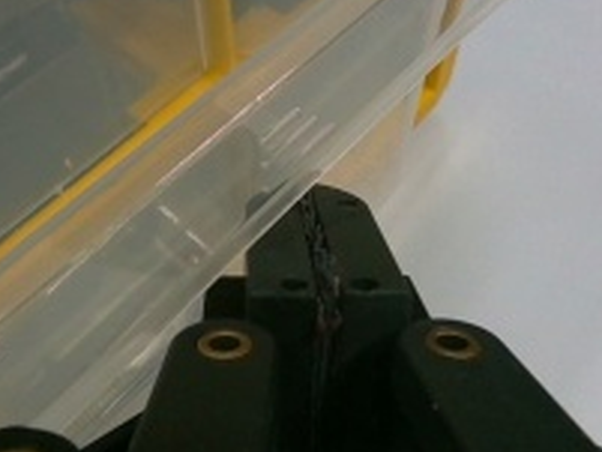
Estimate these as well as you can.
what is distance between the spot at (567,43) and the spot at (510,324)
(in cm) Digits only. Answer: 17.6
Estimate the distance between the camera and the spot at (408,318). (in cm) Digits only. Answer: 8.5
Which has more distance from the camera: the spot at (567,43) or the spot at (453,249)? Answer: spot at (567,43)
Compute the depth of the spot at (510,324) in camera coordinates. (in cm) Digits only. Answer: 27.7
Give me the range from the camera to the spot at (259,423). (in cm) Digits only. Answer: 6.3
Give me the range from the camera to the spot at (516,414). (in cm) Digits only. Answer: 6.6
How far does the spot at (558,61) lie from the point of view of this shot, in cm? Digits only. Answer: 35.9
